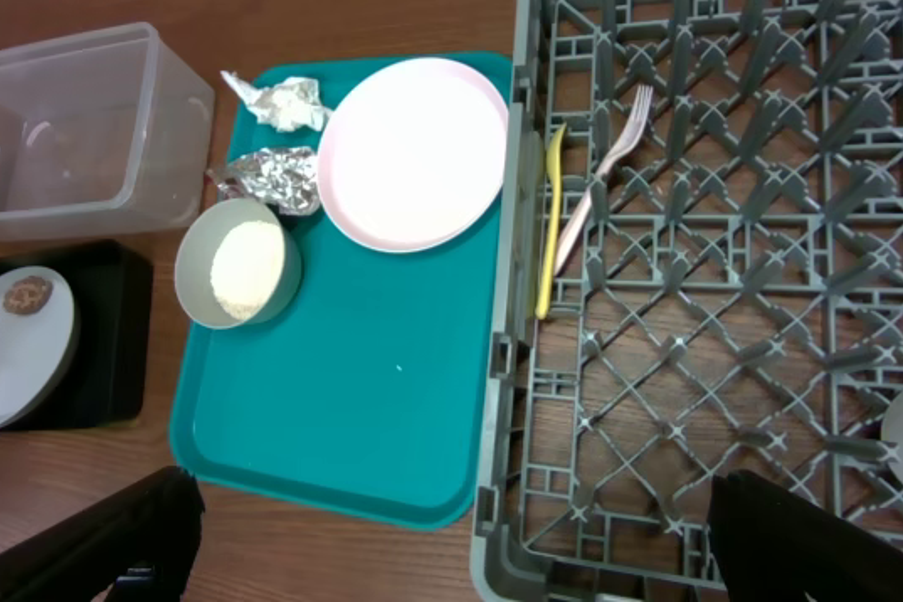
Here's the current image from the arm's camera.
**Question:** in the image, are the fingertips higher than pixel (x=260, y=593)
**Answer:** yes

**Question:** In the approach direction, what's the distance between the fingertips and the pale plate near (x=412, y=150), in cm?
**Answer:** 44.1 cm

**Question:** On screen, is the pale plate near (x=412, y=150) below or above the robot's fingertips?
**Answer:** above

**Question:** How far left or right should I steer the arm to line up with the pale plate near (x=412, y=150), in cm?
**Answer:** 4.1 cm left

